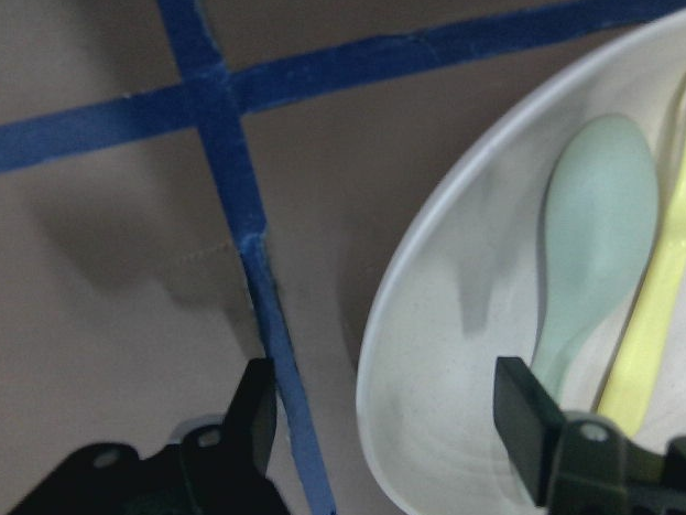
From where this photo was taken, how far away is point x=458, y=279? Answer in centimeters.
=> 15.9 cm from the camera.
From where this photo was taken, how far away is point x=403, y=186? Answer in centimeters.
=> About 14.5 cm from the camera.
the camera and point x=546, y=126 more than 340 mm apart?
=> No
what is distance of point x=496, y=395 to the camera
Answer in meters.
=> Depth: 0.152 m.
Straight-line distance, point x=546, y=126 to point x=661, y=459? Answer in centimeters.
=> The distance is about 8.5 cm.
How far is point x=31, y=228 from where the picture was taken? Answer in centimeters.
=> The camera is 12.4 cm from point x=31, y=228.
